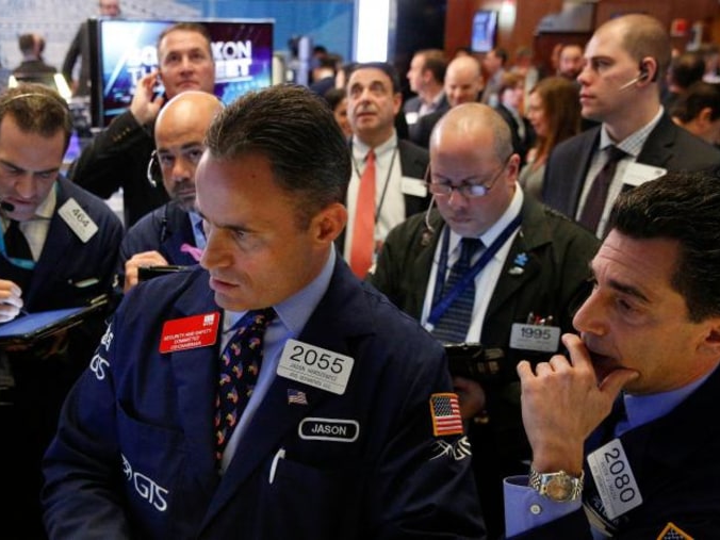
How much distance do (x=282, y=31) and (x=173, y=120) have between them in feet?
21.1

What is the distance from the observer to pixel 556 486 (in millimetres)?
1294

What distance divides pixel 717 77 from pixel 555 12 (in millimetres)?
2869

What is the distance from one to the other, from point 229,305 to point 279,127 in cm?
32

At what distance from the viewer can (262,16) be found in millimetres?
7628

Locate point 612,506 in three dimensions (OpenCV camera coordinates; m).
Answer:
(0.44, 0.41, 1.32)

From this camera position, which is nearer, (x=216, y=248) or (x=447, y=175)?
(x=216, y=248)

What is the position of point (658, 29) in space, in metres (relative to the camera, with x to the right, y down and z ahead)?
(1.22, -0.98, 3.08)

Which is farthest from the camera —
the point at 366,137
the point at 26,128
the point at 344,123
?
the point at 344,123

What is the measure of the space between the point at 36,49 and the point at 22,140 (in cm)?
427

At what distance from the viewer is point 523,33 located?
1217cm

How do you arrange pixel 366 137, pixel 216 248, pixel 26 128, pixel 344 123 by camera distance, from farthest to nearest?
pixel 344 123 → pixel 366 137 → pixel 26 128 → pixel 216 248

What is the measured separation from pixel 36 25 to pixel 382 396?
7.19 m

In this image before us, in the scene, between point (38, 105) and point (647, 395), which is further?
point (38, 105)

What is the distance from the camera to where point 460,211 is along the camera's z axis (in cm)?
224

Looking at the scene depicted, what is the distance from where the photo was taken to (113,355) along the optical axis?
144 centimetres

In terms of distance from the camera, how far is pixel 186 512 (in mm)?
1274

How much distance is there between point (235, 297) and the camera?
1.32m

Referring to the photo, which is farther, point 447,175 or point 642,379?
point 447,175

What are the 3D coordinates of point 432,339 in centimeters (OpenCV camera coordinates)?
(14, 13, 139)

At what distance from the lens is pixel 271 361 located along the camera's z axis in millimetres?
1362

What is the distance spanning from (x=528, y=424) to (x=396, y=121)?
3.00 metres

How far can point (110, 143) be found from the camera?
2.98 meters
